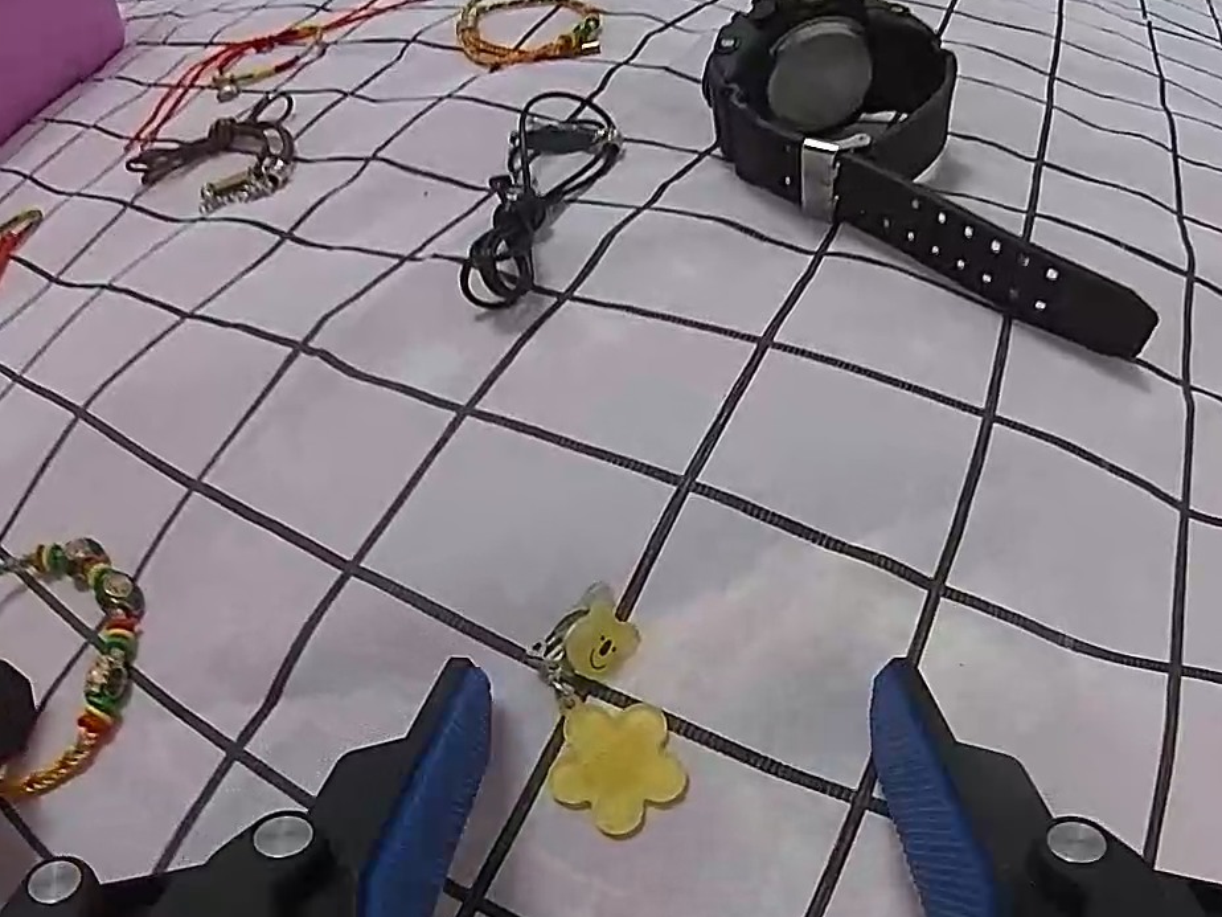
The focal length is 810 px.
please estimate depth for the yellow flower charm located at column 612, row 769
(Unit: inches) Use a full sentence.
The yellow flower charm located at column 612, row 769 has a depth from the camera of 5 inches.

